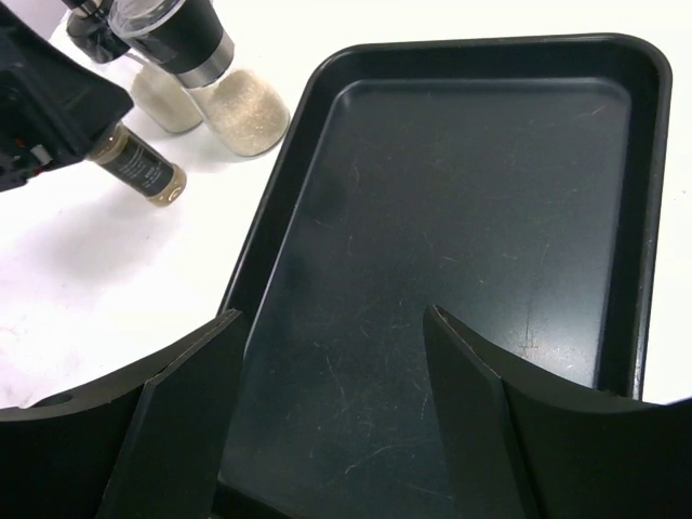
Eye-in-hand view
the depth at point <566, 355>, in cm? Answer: Roughly 23 cm from the viewpoint.
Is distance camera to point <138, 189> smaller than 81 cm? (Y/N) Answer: Y
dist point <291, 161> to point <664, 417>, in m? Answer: That's roughly 0.30 m.
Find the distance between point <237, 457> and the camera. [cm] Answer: I'd estimate 27 cm.
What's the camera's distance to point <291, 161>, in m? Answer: It's roughly 0.32 m from the lens.
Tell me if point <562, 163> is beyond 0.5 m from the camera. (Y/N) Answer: N
